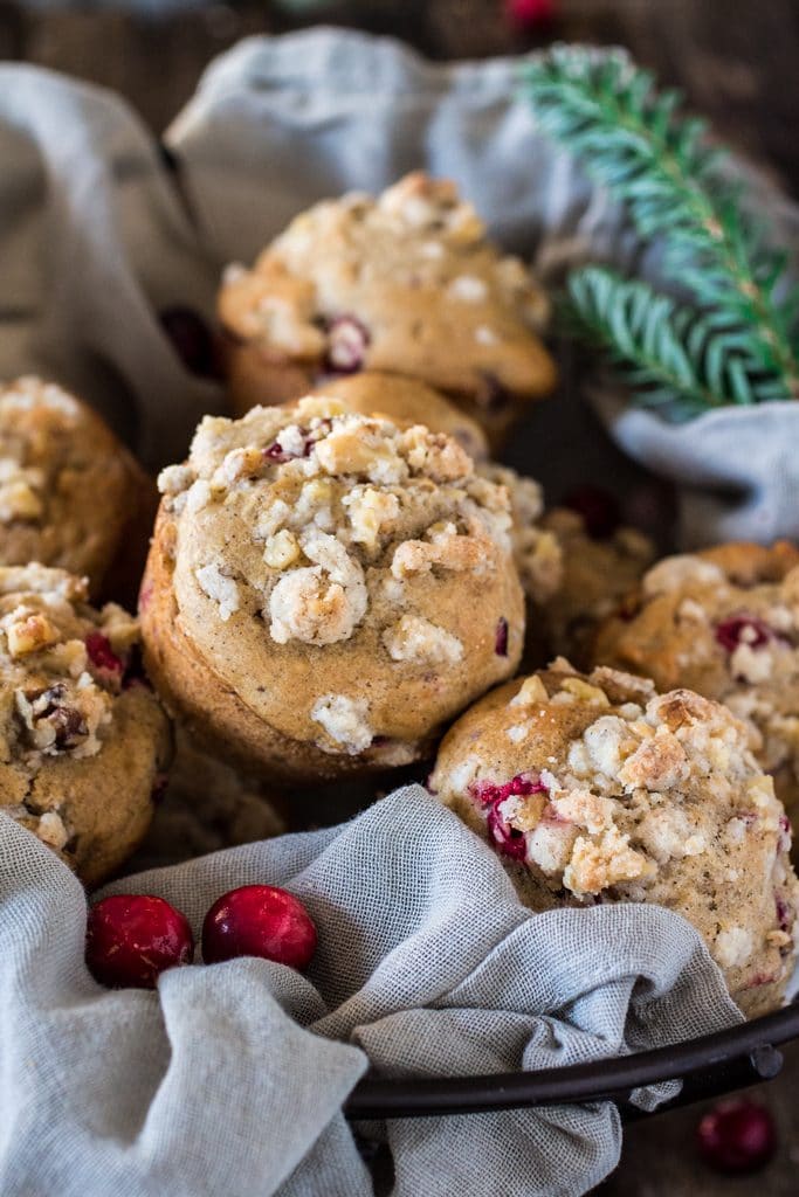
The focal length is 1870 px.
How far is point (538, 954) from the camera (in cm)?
29.6
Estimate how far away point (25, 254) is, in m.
0.441
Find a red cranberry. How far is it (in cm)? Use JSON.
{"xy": [259, 928], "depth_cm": 30.6}
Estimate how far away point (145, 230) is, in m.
0.454
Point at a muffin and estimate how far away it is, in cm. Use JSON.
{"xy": [328, 590], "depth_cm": 30.9}
